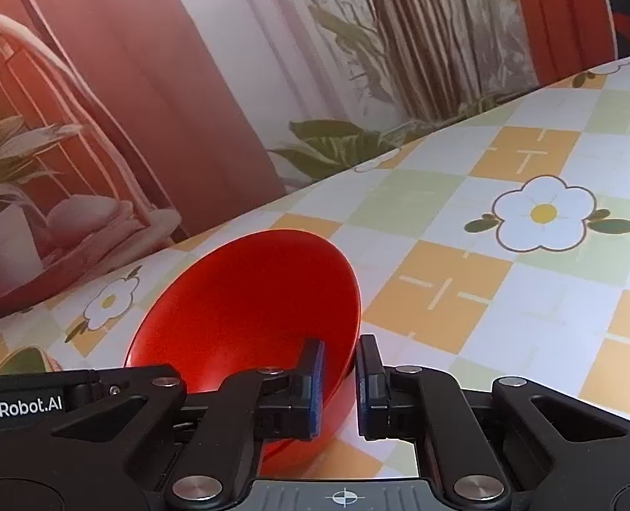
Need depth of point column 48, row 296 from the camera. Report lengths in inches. 19.4 inches
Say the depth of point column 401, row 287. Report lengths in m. 0.238 metres
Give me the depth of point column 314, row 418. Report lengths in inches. 3.8 inches
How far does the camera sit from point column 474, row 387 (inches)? 7.2 inches
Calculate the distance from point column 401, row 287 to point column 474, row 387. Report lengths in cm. 7.0 centimetres
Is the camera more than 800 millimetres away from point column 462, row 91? no
